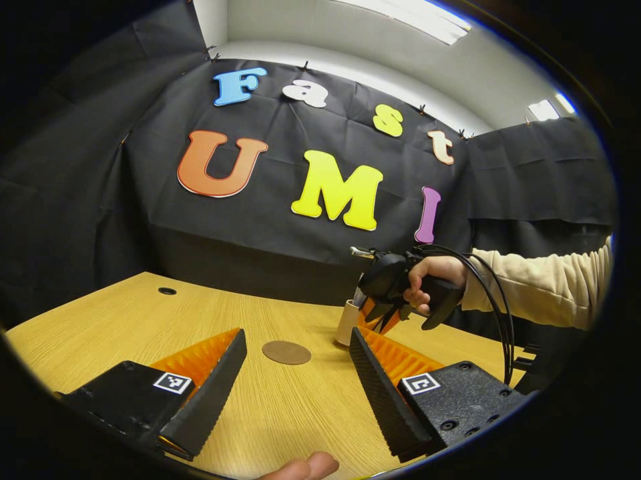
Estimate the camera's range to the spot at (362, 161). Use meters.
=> I'd say 0.817 meters.
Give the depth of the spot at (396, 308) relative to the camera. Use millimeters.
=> I'd say 336 millimeters.
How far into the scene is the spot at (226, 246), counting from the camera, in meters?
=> It's 0.599 meters away.
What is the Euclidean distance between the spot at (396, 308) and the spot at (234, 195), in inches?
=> I get 22.4 inches.
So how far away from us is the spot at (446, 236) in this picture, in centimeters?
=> About 90.5 centimeters.
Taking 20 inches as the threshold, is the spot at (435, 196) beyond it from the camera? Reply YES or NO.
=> YES
